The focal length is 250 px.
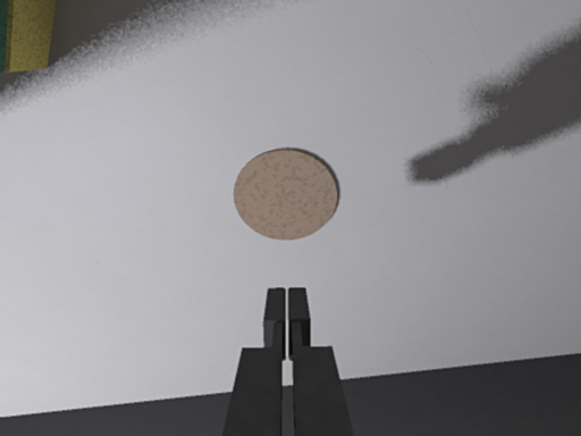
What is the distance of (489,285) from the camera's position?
0.293m

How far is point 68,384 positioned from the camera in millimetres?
453

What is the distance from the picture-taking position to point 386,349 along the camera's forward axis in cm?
37.5

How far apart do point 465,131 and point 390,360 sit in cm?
35.6

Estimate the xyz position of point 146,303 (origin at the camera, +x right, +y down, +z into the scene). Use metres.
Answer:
(-0.183, 0.109, 0.318)

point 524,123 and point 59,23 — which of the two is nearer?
point 59,23

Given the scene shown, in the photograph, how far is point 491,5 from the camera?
0.151 meters

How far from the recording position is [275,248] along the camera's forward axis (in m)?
0.262

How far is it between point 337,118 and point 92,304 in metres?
0.369

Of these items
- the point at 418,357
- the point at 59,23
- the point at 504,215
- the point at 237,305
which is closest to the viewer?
the point at 59,23

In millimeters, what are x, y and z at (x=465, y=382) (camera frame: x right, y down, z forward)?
(347, 325, 494)

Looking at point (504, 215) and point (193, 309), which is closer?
point (504, 215)

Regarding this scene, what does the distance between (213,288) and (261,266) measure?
0.072 metres

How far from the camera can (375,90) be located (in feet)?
0.581

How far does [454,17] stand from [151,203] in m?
0.268

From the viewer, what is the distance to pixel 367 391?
0.525 meters

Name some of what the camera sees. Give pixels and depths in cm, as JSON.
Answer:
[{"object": "coaster", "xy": [285, 194], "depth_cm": 22.1}]

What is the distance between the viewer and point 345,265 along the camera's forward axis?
27.6cm
